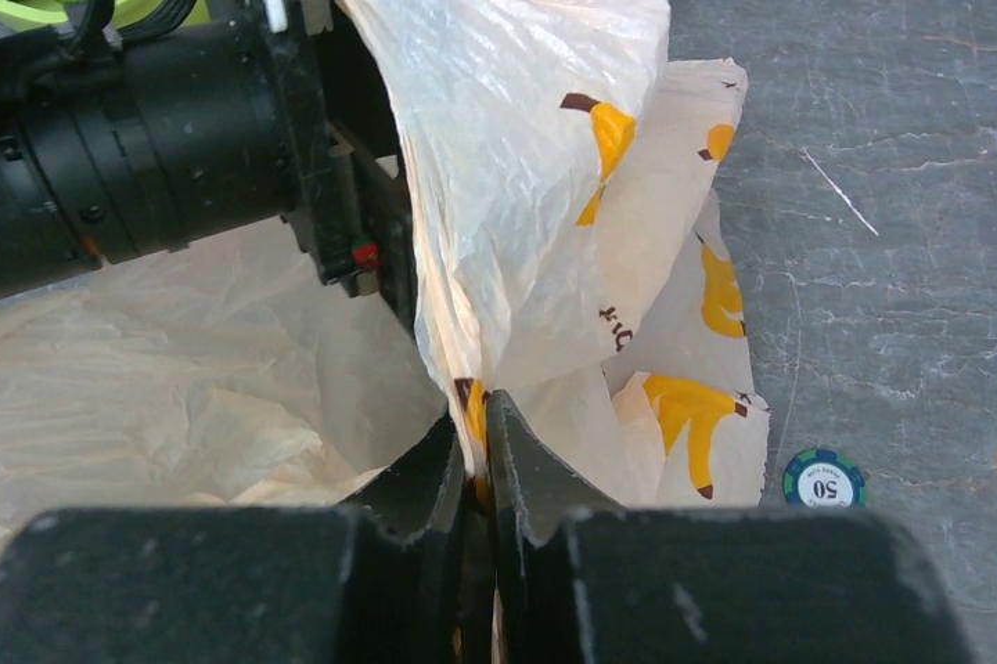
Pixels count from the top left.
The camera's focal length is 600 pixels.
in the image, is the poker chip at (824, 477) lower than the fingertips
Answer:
yes
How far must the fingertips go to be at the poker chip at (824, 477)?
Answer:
0.238 m
